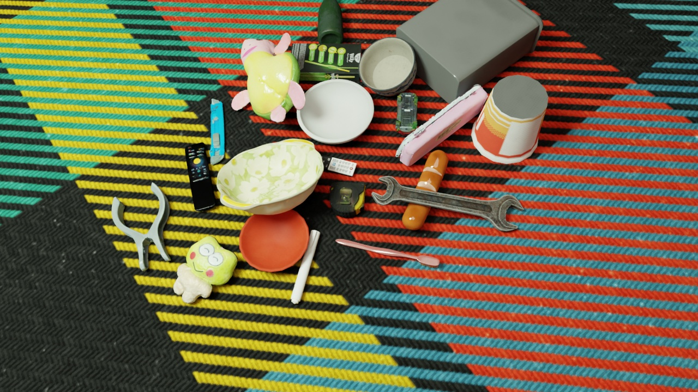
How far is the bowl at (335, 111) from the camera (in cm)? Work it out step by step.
Opposite edges: (296, 111), (373, 111)
Physical size parallel to the image plane ≈ 15.2 cm
Apparent size = 373 − 296 = 77 px
Focal length ≈ 500 px
Distance = focal length × physical size ÷ apparent size = 500 × 15.2 ÷ 77 = 98.7 cm
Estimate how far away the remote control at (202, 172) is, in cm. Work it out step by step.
Opposite edges: (193, 144), (205, 210)
Physical size parallel to the image plane ≈ 12.9 cm
Apparent size = √((205 − 193)² + (210 − 144)²) = 67 px
Distance = focal length × physical size ÷ apparent size = 500 × 12.9 ÷ 67 = 96.3 cm
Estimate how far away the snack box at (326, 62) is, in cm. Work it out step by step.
Opposite edges: (291, 51), (361, 53)
Physical size parallel to the image plane ≈ 14.8 cm
Apparent size = √((361 − 291)² + (53 − 51)²) = 70 px
Distance = focal length × physical size ÷ apparent size = 500 × 14.8 ÷ 70 = 105.7 cm
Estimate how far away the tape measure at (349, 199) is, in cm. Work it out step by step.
Opposite edges: (329, 197), (364, 197)
Physical size parallel to the image plane ≈ 6.4 cm
Apparent size = 364 − 329 = 35 px
Distance = focal length × physical size ÷ apparent size = 500 × 6.4 ÷ 35 = 91.4 cm
